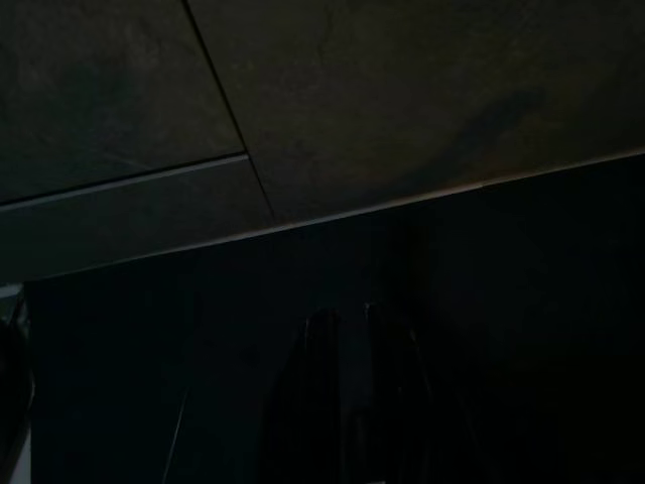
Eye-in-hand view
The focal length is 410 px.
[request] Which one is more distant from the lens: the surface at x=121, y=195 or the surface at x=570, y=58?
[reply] The surface at x=121, y=195.
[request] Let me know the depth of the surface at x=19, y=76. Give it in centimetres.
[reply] 24.7cm.
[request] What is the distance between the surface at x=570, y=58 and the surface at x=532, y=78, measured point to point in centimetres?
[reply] 3.2cm.
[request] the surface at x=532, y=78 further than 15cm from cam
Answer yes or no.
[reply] Yes.
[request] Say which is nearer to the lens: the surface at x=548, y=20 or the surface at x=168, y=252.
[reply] The surface at x=548, y=20.
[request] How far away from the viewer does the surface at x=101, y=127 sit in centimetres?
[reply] 31.0cm.
